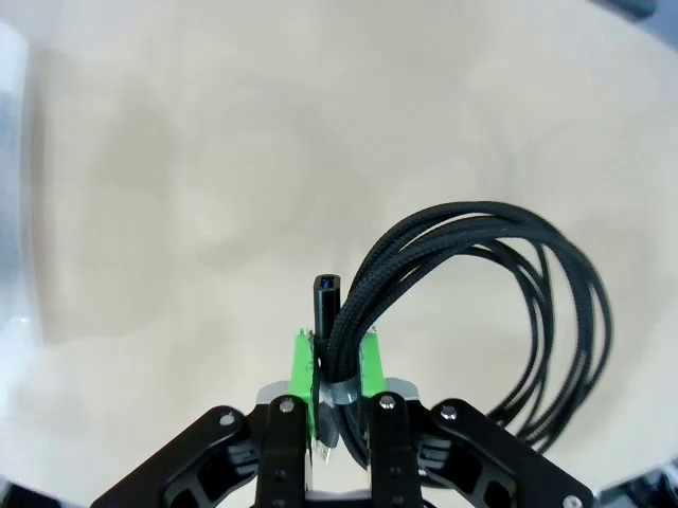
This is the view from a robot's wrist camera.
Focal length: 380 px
Is it the case that the surface at (x=221, y=140) lies farther from the camera than the surface at (x=492, y=467)? yes
How far away from the viewer does the surface at (x=241, y=161) sit in cm? Tell me briefly. Somewhere near 25.4 cm.
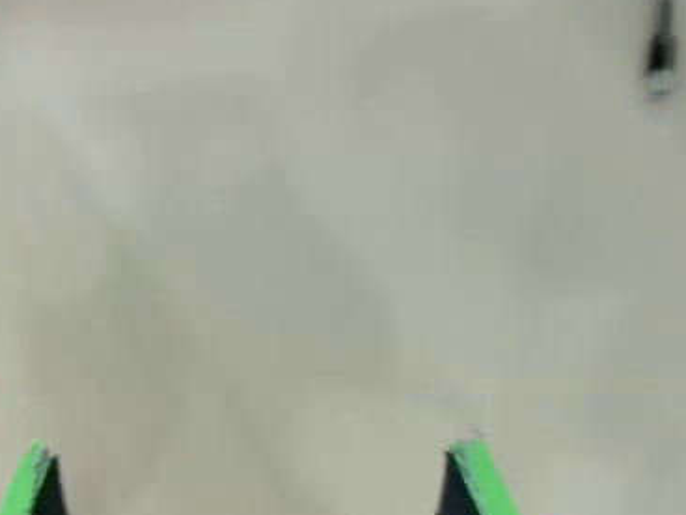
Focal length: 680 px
How far away from the viewer does the surface at (x=664, y=467) sit in cm? Tell me briefly. Somewhere near 28.1 cm.
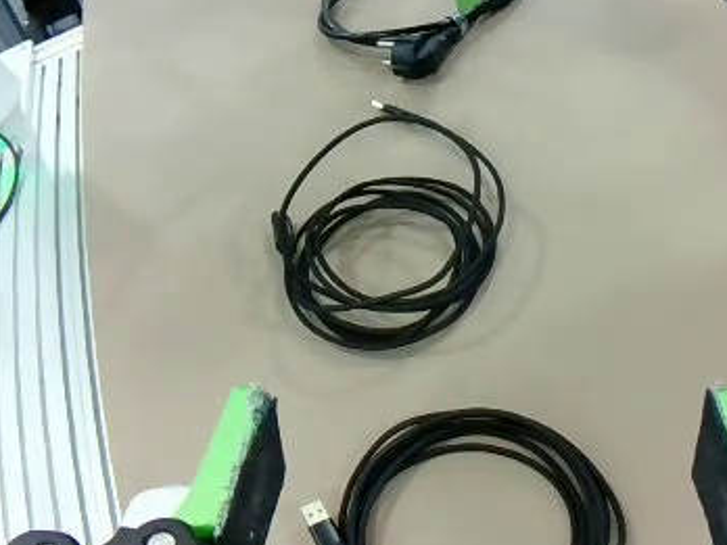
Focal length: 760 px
How far away from the viewer does the table at (x=195, y=153) sit in cm? Tell me briefly. Somewhere near 62.8 cm.
